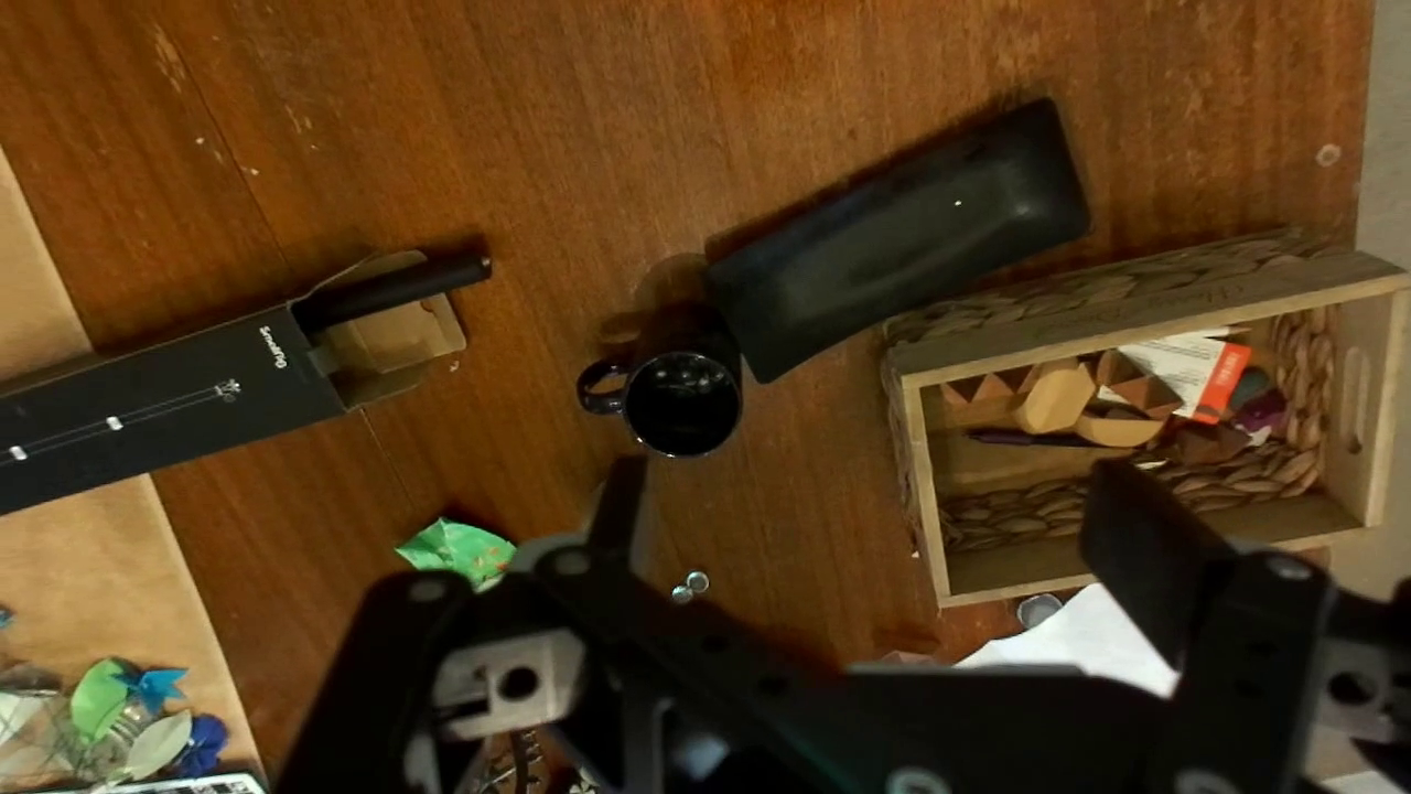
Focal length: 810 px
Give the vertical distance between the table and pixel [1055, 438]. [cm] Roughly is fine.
around 4 cm
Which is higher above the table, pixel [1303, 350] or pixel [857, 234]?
pixel [1303, 350]
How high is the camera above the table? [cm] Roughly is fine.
around 58 cm
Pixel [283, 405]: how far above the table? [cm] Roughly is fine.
around 8 cm
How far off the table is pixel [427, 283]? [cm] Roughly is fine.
around 3 cm
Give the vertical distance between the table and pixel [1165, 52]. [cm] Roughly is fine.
around 0 cm
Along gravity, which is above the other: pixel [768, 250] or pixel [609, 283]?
pixel [768, 250]
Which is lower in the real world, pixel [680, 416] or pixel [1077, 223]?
pixel [1077, 223]
